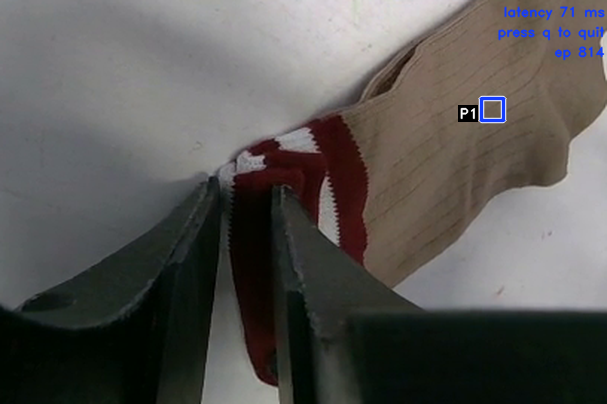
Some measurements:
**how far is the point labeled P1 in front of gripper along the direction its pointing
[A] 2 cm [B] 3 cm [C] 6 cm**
[C]

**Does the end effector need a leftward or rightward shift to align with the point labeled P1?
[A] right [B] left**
[A]

